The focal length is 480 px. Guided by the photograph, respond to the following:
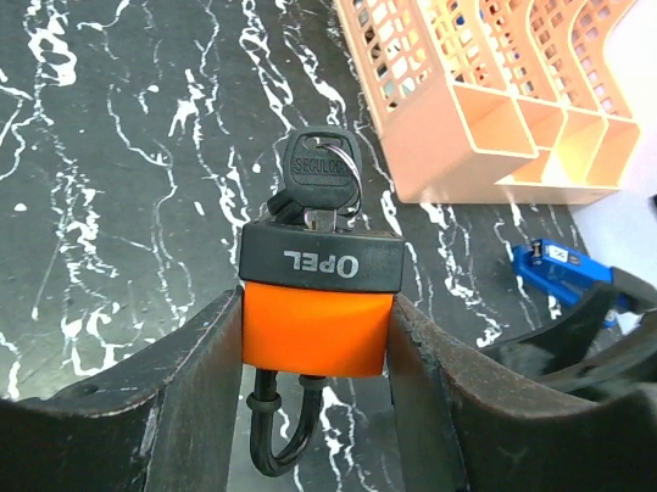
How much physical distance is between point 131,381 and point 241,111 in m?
0.317

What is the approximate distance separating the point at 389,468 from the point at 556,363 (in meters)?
0.134

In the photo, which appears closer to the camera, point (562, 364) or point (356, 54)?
point (562, 364)

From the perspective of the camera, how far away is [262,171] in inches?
14.04

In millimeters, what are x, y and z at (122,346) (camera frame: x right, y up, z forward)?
(-113, -55, 260)

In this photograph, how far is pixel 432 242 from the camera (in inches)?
16.73

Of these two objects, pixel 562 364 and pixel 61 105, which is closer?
pixel 562 364

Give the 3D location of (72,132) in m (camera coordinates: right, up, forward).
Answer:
(-0.159, 0.071, 0.291)

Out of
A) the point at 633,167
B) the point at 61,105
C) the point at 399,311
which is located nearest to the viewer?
the point at 399,311

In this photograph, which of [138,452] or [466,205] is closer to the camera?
[138,452]

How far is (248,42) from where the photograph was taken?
0.400 m

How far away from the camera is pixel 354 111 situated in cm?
43.8

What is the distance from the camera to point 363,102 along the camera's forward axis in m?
0.450

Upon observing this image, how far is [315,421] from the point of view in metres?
0.157

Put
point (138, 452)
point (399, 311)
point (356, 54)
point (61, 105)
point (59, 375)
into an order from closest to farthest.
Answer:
point (138, 452) < point (399, 311) < point (59, 375) < point (61, 105) < point (356, 54)

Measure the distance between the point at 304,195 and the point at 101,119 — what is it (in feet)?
0.724

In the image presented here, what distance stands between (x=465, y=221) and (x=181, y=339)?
397 mm

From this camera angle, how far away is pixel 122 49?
0.332 metres

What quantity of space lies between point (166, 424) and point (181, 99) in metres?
0.311

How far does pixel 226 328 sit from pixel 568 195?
0.522 metres

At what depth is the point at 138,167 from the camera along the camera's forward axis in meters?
0.305

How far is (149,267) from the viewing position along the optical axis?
28.4cm

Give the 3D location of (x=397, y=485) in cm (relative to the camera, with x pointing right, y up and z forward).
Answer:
(4.6, -15.9, 31.7)
